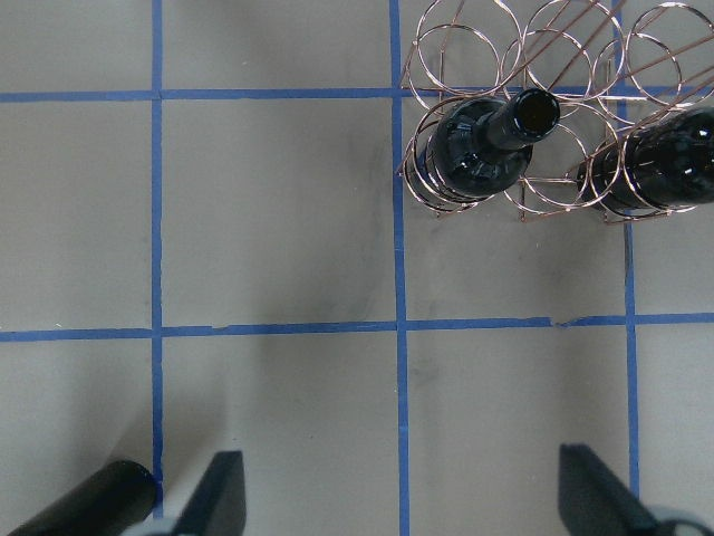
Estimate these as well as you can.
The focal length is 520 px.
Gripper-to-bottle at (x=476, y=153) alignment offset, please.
2.6 inches right / 4.6 inches up.

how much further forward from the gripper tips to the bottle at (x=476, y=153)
7.8 inches.

